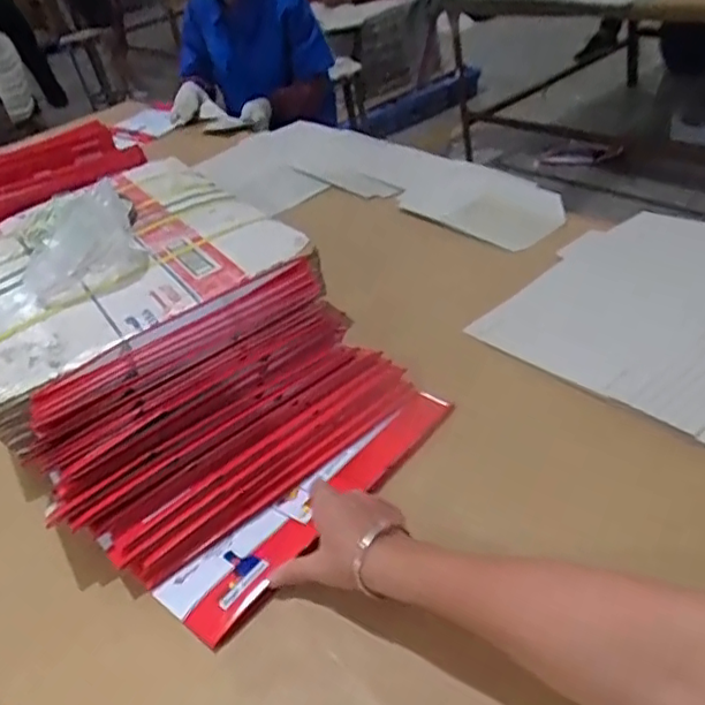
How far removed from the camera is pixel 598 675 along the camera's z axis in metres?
0.396

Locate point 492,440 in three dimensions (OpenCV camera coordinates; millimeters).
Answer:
(145, 91, 692)

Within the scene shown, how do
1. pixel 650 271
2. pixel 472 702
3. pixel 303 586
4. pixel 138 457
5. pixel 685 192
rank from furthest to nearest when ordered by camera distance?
pixel 685 192
pixel 650 271
pixel 138 457
pixel 303 586
pixel 472 702

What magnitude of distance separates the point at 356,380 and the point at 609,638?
413 mm

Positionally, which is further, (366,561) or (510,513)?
(510,513)

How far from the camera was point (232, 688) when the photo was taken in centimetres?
53.0

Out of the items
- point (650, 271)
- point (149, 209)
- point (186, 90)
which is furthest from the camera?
point (186, 90)

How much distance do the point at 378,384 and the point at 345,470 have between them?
10.7 cm

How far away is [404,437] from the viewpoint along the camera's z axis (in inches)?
29.00

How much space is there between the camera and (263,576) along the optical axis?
594 millimetres

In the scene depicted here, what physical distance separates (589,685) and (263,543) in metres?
0.331

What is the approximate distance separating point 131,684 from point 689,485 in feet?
1.655

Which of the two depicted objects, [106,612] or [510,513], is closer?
[106,612]

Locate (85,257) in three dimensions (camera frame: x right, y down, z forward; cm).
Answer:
(-34.4, -12.3, 86.3)

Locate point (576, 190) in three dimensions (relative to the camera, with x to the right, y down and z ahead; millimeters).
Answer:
(874, -631, 2608)

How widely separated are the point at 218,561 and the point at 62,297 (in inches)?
16.87

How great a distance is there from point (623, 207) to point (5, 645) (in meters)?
2.527

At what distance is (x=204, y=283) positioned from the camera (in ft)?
2.740

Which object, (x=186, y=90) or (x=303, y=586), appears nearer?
(x=303, y=586)

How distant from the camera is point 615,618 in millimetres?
392

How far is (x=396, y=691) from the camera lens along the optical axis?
51.1cm

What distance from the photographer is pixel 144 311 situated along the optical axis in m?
0.817

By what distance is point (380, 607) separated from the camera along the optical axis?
55.4 centimetres
